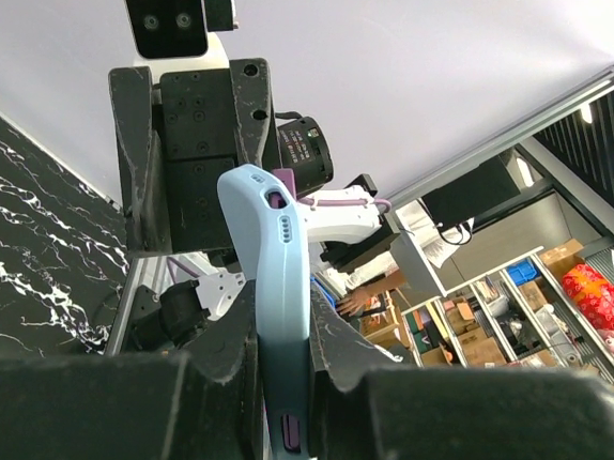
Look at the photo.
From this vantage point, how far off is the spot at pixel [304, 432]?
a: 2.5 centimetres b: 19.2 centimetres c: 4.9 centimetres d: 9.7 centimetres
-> d
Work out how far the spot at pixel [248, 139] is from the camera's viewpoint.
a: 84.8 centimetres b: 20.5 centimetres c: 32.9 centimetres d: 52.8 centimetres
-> b
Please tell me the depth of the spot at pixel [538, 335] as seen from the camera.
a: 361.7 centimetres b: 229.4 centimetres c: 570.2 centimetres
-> a
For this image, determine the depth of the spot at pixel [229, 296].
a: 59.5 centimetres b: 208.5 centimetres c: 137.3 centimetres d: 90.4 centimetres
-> a
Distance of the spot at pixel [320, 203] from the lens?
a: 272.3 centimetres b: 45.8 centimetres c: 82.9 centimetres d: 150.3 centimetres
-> b
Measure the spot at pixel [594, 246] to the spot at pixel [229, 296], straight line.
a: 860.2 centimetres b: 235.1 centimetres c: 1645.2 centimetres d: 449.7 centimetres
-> d
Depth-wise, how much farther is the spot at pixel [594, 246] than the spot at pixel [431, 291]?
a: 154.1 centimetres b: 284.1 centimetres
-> b
